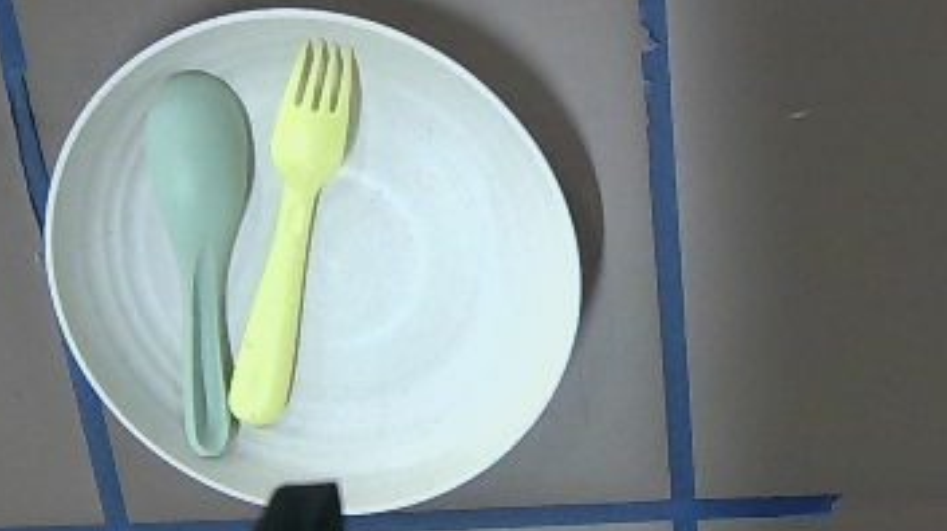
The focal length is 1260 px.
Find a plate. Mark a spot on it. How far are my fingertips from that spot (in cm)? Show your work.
Where the fingertips would meet: at (718, 509), depth ≈ 15.9 cm
Plate: at (433, 290), depth ≈ 48.5 cm
Ahead = object depth - fingertip depth = 48.5 - 15.9 = 32.6 cm
Right of the fingertips ≈ -8.7 cm
Down from the fingertips ≈ -0.5 cm
Distance = √(ahead² + right² + down²) = √(32.6² + (-8.7)² + (-0.5)²) = 33.7 cm
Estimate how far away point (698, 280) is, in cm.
48.0
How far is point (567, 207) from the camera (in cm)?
45.3
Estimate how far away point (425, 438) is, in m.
0.496
